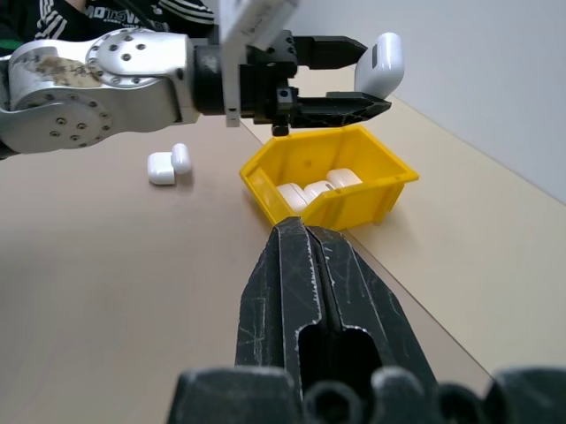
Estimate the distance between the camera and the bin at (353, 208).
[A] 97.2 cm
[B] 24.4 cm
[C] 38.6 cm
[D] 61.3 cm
[C] 38.6 cm
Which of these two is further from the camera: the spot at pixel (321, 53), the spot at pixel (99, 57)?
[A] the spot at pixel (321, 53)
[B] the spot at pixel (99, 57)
[A] the spot at pixel (321, 53)
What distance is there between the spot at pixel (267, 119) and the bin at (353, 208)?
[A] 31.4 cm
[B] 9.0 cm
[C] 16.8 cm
[C] 16.8 cm
